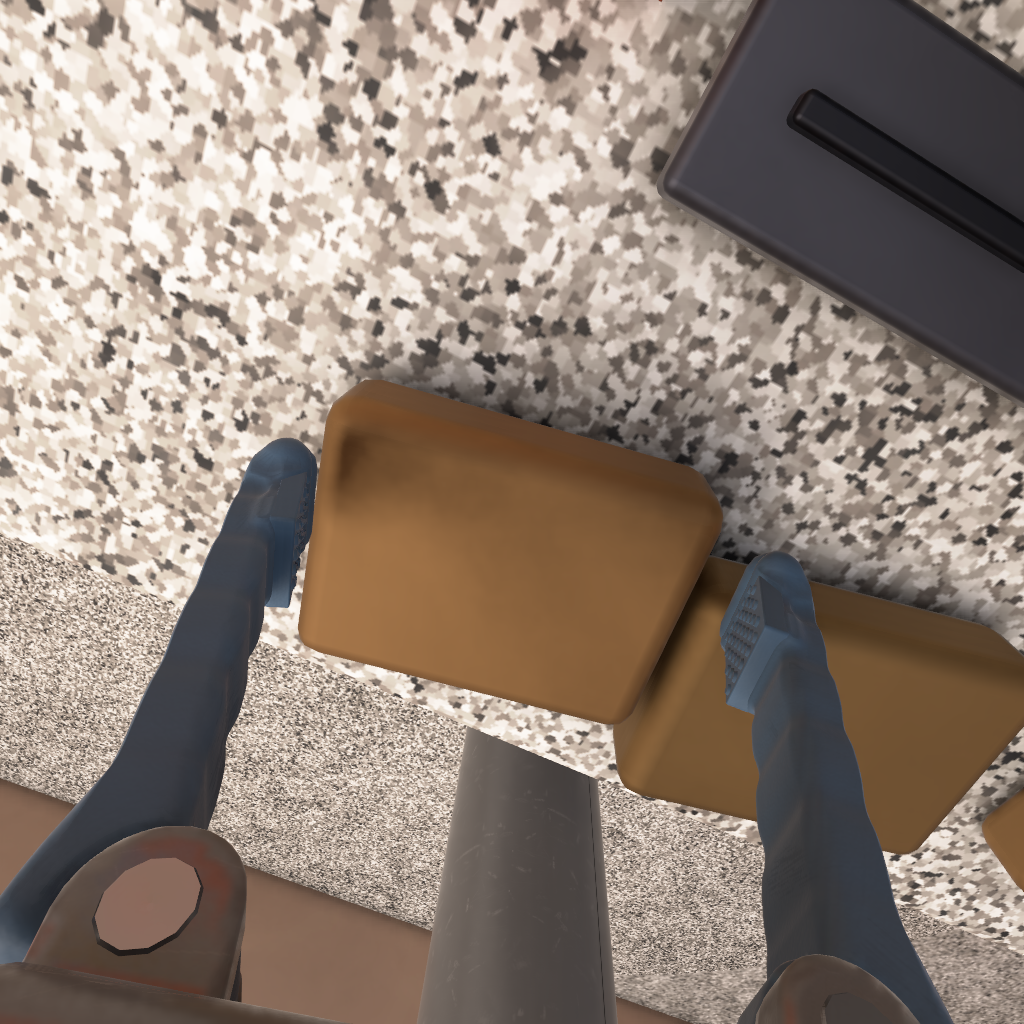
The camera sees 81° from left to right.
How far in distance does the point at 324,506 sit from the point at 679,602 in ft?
0.391

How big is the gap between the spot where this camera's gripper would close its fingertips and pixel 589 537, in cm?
2.2

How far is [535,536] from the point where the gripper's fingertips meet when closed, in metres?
0.011

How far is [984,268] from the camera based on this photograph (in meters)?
0.161

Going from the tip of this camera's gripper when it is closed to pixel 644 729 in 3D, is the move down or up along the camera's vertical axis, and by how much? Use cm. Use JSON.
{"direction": "down", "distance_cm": 7.4}

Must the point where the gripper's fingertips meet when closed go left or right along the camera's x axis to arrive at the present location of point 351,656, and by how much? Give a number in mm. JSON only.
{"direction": "left", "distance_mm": 62}

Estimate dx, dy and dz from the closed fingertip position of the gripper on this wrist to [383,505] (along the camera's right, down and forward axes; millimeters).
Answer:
(-45, -11, 9)

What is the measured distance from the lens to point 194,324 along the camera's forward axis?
205 millimetres

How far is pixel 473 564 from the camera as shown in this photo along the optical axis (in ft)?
0.632

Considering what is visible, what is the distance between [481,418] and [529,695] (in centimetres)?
10.1

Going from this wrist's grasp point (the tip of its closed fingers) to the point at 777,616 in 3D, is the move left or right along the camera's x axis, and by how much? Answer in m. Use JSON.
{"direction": "right", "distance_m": 0.060}

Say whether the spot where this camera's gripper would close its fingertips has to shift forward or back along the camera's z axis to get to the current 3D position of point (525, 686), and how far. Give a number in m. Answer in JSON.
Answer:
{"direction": "forward", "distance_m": 0.037}

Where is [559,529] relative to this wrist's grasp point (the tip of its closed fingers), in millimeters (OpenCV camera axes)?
(10, -3, 9)

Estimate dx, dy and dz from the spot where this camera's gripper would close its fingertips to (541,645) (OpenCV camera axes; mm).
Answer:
(5, 37, 28)

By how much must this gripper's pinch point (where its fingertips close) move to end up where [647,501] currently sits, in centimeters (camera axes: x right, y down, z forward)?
(3.7, -1.2, 0.4)

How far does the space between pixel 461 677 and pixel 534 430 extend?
9.2cm

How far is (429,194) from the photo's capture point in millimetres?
183

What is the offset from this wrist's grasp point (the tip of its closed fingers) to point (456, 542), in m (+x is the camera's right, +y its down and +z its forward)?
(-0.022, 0.001, 0.013)

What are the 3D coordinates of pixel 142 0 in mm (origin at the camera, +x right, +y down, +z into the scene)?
(-104, -144, 166)

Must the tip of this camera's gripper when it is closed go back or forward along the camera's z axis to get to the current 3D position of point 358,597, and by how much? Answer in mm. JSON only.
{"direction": "forward", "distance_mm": 24}
